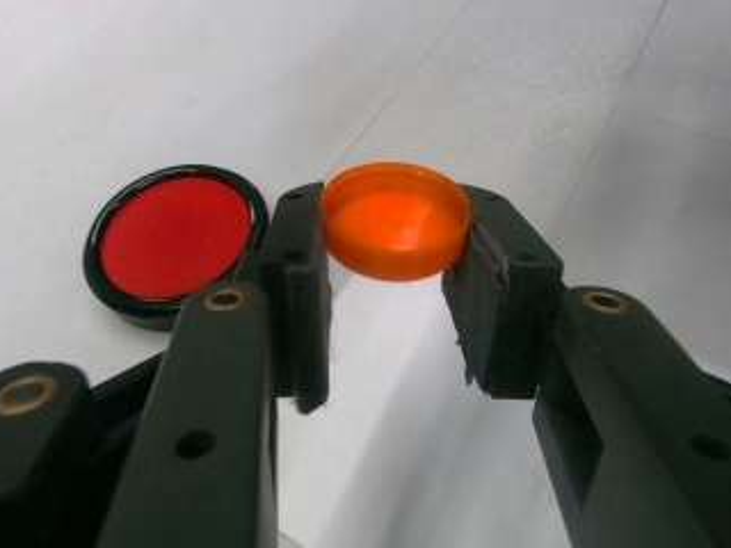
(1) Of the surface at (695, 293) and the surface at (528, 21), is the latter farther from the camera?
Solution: yes
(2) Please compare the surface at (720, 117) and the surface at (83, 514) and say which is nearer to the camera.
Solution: the surface at (83, 514)
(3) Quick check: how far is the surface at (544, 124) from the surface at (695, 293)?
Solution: 9.4 cm
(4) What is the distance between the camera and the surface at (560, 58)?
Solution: 24.5 cm
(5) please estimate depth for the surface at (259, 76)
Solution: 24.8 cm
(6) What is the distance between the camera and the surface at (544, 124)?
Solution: 22.0 cm
